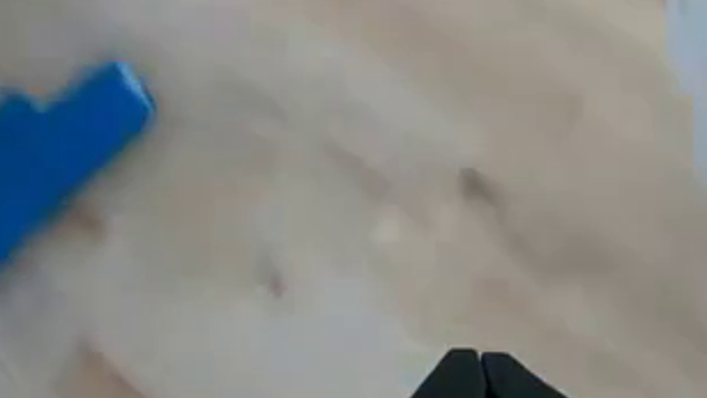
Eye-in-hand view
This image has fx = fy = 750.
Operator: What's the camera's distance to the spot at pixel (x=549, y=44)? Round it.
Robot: ~13 inches.
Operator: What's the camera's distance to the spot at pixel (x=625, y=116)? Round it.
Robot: ~12 inches.
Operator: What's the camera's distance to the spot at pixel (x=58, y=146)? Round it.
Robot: ~15 inches.
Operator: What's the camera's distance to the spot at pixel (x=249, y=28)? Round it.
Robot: ~15 inches.
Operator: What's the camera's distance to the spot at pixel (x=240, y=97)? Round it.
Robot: ~15 inches.
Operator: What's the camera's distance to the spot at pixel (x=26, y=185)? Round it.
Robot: ~16 inches.
